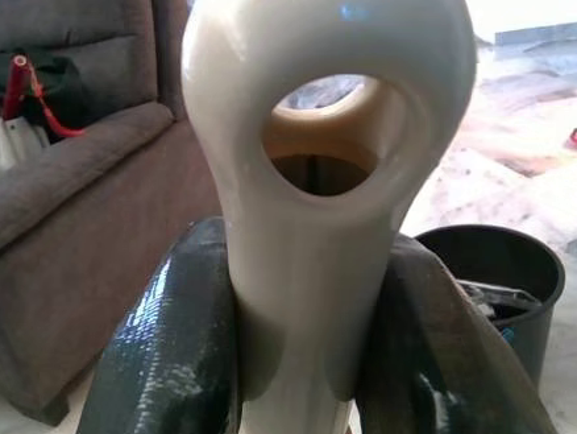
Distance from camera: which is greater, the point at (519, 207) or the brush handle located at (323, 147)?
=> point at (519, 207)
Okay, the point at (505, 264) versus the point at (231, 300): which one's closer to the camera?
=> point at (231, 300)
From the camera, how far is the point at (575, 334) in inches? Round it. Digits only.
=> 42
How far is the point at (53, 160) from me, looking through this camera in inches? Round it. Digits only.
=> 40
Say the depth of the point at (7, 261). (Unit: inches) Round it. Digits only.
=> 35
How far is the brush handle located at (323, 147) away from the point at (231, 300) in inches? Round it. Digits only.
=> 1
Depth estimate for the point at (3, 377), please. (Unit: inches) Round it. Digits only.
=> 40
